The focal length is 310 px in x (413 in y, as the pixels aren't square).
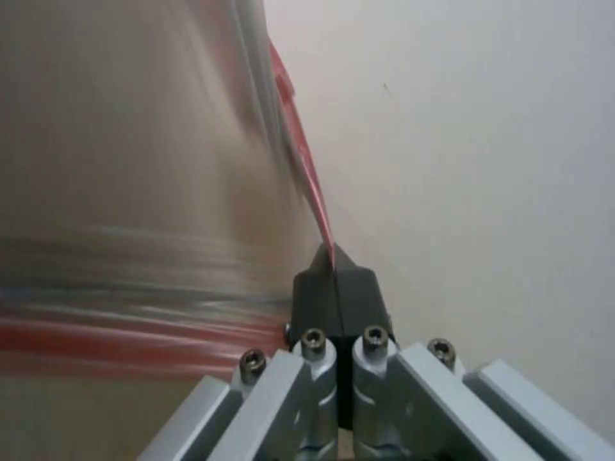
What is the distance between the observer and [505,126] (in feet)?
1.78

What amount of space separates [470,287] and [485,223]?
9.5cm

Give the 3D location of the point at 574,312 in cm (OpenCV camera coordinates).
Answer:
(47.9, 11.0, 55.0)

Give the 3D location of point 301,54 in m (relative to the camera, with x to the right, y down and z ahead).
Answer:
(-0.014, -0.269, 0.625)

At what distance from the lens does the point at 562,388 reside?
1.880ft

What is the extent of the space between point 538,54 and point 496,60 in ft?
0.20

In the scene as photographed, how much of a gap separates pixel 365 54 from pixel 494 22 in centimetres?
22.1

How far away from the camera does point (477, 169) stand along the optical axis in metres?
0.56

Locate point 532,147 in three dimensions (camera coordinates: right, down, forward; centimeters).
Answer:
(39.0, -10.9, 53.4)

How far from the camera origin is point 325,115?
2.057 ft

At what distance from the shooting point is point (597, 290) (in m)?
0.54

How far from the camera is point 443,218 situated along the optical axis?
59.0 centimetres

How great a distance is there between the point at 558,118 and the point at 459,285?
0.887 feet

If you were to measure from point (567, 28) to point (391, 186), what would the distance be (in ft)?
1.09

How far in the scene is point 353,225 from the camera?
2.103ft

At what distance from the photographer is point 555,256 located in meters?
0.55

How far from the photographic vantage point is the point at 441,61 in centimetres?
55.6
